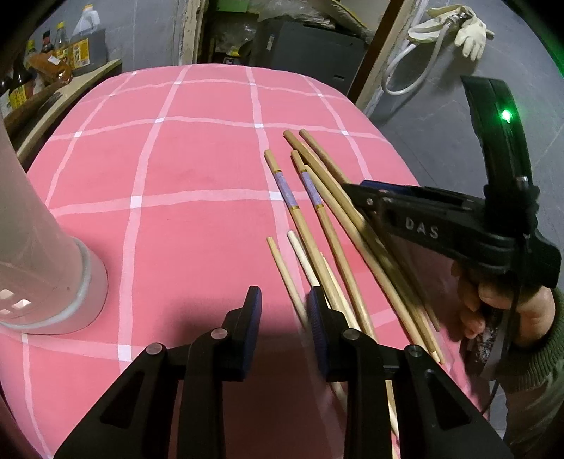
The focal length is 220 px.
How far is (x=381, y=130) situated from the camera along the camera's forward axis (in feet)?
2.74

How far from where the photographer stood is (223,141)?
17.9cm

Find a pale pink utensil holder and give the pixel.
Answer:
(38, 247)

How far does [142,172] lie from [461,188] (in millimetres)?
799

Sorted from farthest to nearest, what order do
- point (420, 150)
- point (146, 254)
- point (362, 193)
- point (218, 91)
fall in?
point (420, 150), point (218, 91), point (362, 193), point (146, 254)

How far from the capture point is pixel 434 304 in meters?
0.15

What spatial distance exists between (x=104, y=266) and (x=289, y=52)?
1138 millimetres

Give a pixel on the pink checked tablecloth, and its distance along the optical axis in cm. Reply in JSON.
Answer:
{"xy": [176, 159], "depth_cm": 15.5}

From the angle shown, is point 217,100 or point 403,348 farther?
point 217,100

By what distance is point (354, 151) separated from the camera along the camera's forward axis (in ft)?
0.73

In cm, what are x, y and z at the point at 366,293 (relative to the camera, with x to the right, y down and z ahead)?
(5.8, 3.8, 13.9)

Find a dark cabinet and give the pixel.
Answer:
[310, 49]

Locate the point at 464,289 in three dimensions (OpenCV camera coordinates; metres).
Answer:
(0.129, 0.036, 0.110)

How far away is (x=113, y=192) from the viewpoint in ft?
0.42

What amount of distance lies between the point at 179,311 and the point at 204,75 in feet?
1.05

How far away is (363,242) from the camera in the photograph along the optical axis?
156mm

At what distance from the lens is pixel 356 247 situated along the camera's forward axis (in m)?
0.16

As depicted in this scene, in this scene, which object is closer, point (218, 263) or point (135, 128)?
point (218, 263)

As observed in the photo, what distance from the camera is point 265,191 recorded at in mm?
164

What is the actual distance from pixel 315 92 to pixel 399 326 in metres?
0.34
